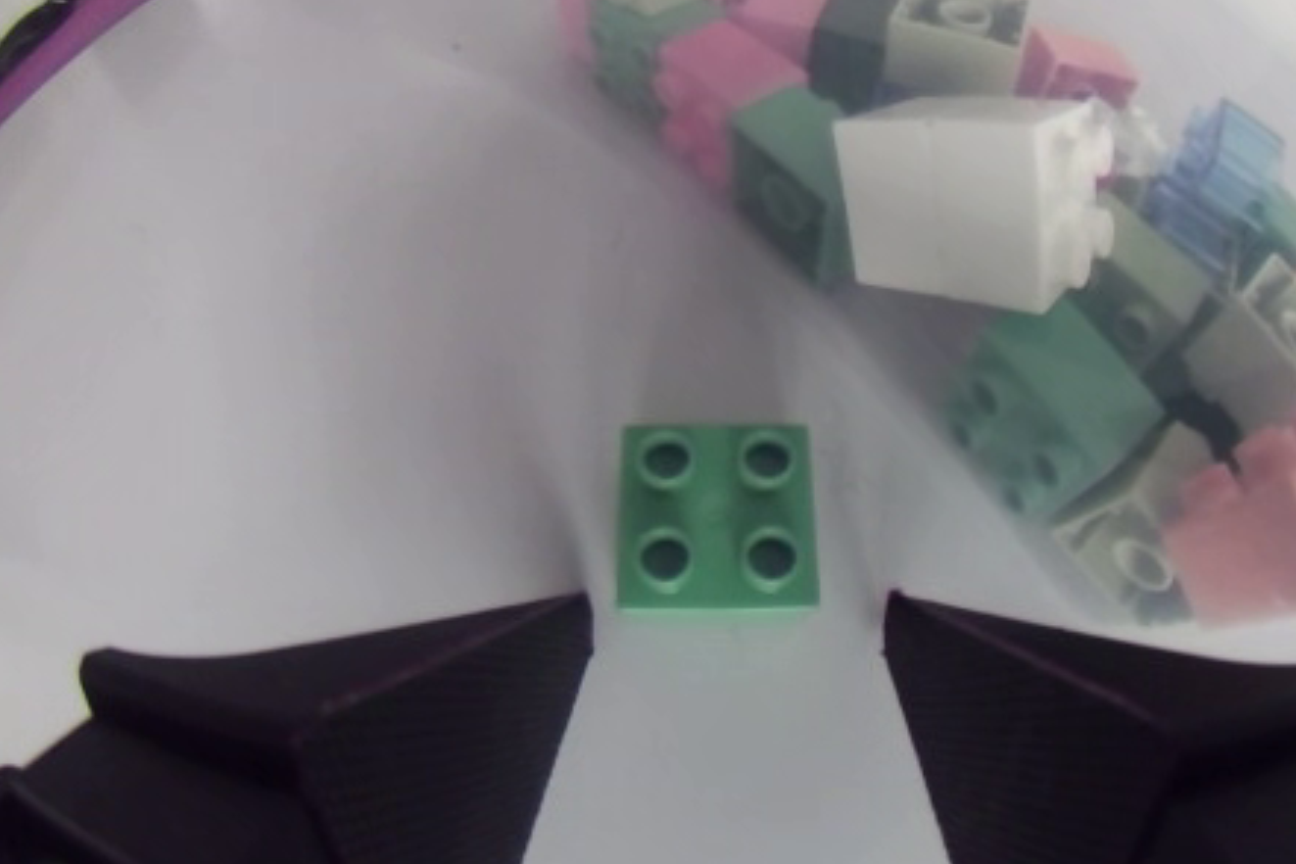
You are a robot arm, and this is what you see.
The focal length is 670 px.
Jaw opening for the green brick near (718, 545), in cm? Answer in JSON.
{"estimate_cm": 3.0}

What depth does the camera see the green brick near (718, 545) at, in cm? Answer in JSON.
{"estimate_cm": 10.0}

